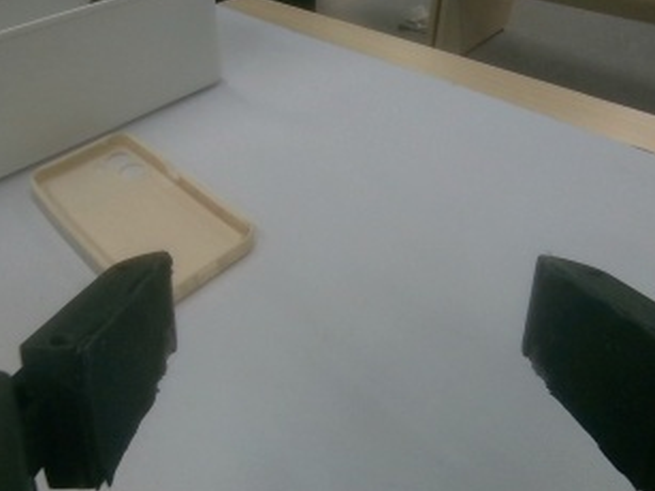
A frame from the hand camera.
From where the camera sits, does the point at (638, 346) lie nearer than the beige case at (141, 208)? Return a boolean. true
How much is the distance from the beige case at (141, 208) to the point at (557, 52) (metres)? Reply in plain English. The real-world distance between the beige case at (141, 208) and the point at (557, 52) is approximately 2.177 metres.
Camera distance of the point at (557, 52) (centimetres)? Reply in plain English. Looking through the camera, the point at (557, 52) is about 200.3 centimetres away.
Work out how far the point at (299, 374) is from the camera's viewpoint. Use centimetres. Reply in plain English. The estimated depth of the point at (299, 374) from the camera is 21.9 centimetres.
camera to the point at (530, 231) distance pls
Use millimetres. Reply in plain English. Measured from the camera, the point at (530, 231) is 283 millimetres away.
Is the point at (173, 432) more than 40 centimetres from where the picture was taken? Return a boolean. false
